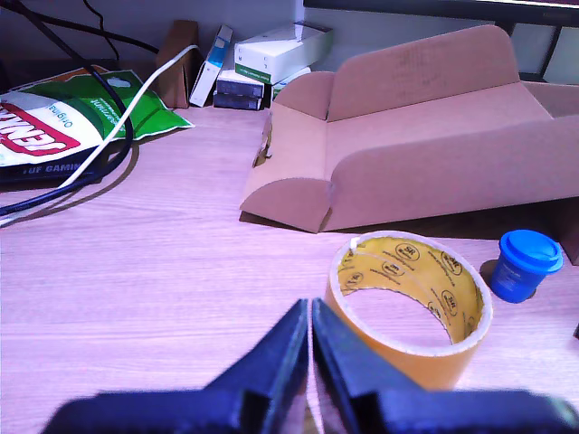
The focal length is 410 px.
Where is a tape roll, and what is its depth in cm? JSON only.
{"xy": [404, 262], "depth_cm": 25.1}
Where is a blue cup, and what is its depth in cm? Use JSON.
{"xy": [531, 257], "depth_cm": 24.8}
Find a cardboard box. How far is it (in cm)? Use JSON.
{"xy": [425, 128], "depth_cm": 40.0}
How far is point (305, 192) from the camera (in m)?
0.292
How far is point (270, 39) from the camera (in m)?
0.472
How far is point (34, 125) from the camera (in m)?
0.361
